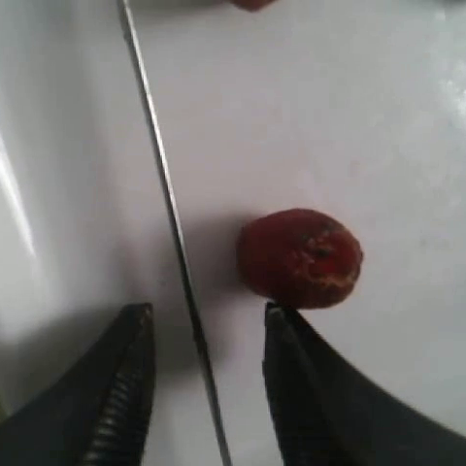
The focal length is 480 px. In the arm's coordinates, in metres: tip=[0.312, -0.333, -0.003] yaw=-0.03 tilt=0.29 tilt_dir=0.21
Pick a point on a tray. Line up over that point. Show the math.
Tray: at (399, 127)
Where the gripper would land: (200, 320)
Offset right in the image ≈ 0.057 m
Offset up in the image ≈ 0.049 m
Image right, in the arm's axes = (cos(yaw), sin(yaw)) = (cos(-0.03), sin(-0.03)) = (1.000, -0.030)
Image up, in the arm's axes = (-sin(yaw), cos(yaw)) = (0.030, 1.000)
Move = offset right · image right + offset up · image up = 0.057 · (1.000, -0.030) + 0.049 · (0.030, 1.000) = (0.058, 0.047) m
Target = tip + move = (0.312, -0.333) + (0.058, 0.047) = (0.370, -0.286) m
Distance to move = √(0.058² + 0.047²) = 0.075 m
Lined up already (within 0.02 m)? 0.075 ≥ 0.02, so no
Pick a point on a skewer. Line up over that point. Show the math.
Skewer: at (168, 194)
Where the gripper would land: (200, 320)
Offset right in the image ≈ -0.007 m
Offset up in the image ≈ 0.035 m
Image right, in the arm's axes = (cos(yaw), sin(yaw)) = (cos(-0.03), sin(-0.03)) = (1.000, -0.030)
Image up, in the arm's axes = (-sin(yaw), cos(yaw)) = (0.030, 1.000)
Move = offset right · image right + offset up · image up = -0.007 · (1.000, -0.030) + 0.035 · (0.030, 1.000) = (-0.006, 0.035) m
Target = tip + move = (0.312, -0.333) + (-0.006, 0.035) = (0.306, -0.298) m
Distance to move = √((-0.006)² + 0.035²) = 0.036 m
Lined up already (within 0.02 m)? 0.036 ≥ 0.02, so no
